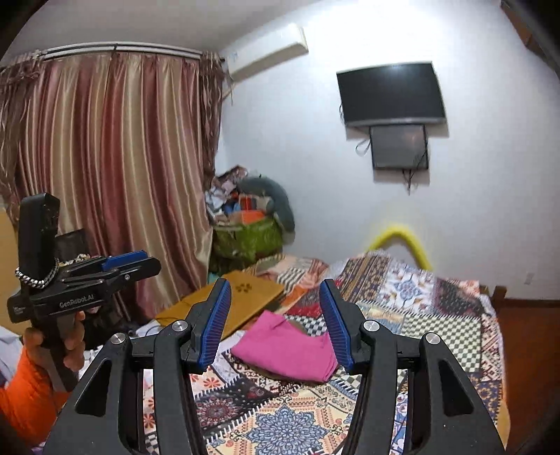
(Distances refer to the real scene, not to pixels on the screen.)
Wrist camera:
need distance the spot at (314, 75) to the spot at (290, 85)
I get 244 millimeters.
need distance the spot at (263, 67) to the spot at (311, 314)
I get 2072 millimeters.
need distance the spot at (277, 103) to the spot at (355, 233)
I get 1294 millimeters.
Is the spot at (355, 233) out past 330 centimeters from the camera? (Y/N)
N
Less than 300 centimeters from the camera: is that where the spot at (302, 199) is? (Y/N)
Y
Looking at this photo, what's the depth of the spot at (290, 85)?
Maybe 1542 millimeters.
